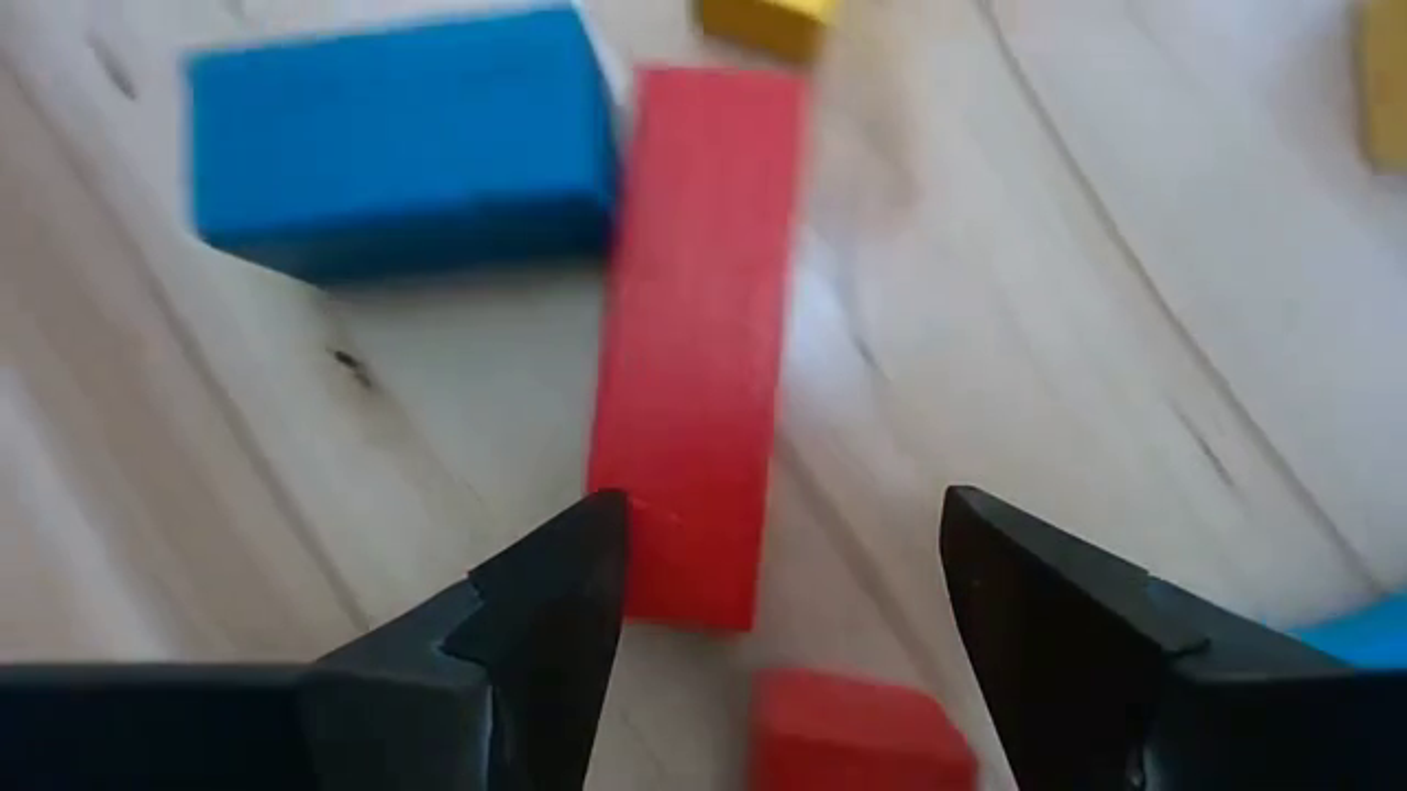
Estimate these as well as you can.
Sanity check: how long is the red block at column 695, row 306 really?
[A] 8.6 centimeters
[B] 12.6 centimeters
[A]
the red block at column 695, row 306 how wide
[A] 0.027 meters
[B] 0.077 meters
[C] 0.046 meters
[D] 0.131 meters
[A]
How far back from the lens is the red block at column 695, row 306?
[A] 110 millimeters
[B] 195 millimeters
[A]
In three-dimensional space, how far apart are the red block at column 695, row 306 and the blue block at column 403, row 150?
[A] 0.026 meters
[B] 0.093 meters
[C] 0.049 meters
[C]
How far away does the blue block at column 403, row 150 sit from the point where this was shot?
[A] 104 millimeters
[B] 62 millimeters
[A]
